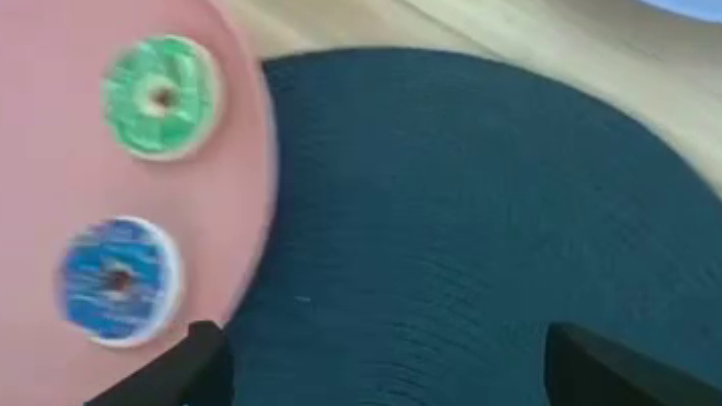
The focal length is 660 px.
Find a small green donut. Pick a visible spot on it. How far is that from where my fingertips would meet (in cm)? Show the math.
Where the fingertips would meet: pixel (389, 349), depth ≈ 10.9 cm
Small green donut: pixel (161, 86), depth ≈ 25.7 cm
Ahead = object depth - fingertip depth = 25.7 - 10.9 = 14.8 cm
Right of the fingertips ≈ -7.5 cm
Down from the fingertips ≈ -7.7 cm
Distance = sqrt(ahead^2 + right^2 + down^2) = sqrt(14.8^2 + (-7.5)^2 + (-7.7)^2) = 18.3 cm
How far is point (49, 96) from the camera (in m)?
0.278
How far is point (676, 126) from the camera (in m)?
0.258
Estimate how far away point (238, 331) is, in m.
0.268
